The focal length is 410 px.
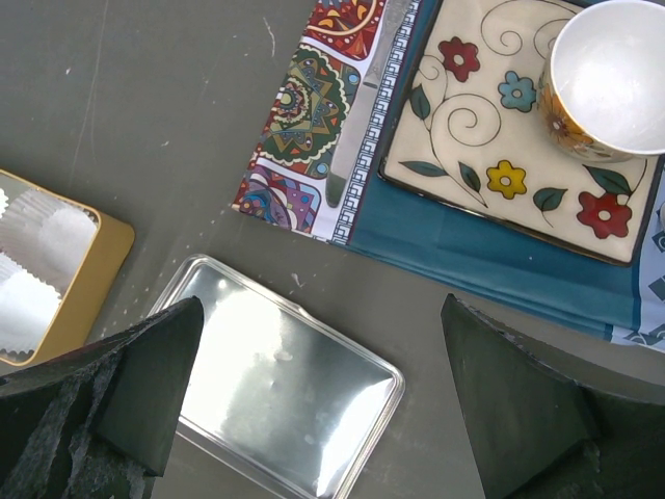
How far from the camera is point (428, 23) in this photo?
342 mm

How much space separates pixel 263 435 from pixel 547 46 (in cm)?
39.5

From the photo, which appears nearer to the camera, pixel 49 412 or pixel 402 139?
pixel 49 412

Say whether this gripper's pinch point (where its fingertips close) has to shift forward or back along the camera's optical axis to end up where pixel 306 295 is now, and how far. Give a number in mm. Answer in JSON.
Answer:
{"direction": "forward", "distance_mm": 172}

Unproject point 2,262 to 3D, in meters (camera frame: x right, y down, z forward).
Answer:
(-0.249, 0.007, 0.304)

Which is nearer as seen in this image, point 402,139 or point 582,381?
point 582,381

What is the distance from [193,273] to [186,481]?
0.504 ft

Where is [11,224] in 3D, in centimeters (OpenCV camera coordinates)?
(-24.3, -2.2, 30.5)

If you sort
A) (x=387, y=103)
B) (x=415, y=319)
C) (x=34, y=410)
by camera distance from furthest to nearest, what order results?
(x=387, y=103) → (x=415, y=319) → (x=34, y=410)

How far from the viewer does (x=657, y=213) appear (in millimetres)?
334

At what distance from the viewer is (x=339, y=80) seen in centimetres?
34.6

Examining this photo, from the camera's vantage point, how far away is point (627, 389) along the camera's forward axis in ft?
0.237

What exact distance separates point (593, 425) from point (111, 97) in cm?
40.1

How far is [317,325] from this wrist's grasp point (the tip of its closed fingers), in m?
0.170

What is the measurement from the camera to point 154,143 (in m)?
0.341

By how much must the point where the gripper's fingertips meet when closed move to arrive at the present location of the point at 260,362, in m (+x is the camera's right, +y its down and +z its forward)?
(-0.051, 0.063, 0.162)

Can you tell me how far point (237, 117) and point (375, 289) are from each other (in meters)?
0.186

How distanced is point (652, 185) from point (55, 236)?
478mm

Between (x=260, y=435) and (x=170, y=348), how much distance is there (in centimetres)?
21.2

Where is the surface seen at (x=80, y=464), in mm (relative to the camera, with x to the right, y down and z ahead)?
(-47, 40, 76)

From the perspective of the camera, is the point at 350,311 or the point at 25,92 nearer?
the point at 350,311

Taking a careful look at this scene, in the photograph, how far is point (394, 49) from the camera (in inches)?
13.97

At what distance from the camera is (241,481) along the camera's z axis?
296 mm

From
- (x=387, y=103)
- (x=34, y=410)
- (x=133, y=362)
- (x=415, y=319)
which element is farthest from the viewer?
(x=387, y=103)

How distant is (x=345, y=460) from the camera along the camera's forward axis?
0.299m

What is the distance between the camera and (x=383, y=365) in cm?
31.0

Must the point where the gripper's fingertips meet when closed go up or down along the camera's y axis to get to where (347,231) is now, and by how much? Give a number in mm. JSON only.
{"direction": "up", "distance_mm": 37}
